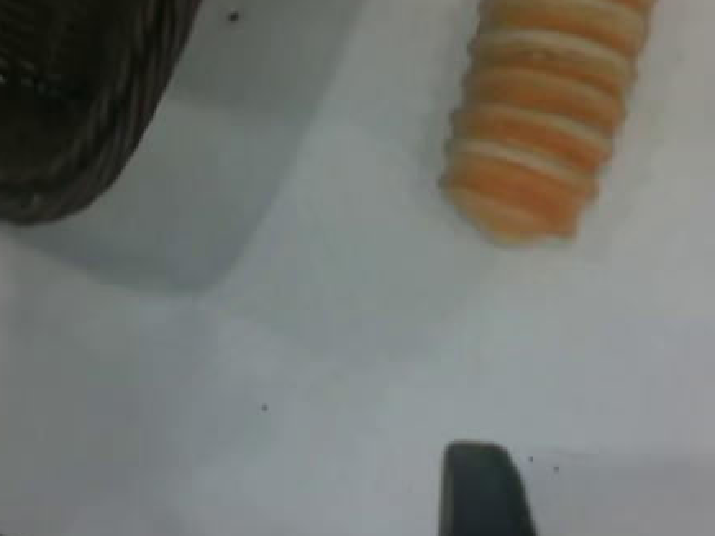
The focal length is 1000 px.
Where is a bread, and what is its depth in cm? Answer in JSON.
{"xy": [553, 56], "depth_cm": 37.4}
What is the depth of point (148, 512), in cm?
40.7
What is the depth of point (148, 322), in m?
0.425
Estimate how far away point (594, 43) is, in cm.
37.5
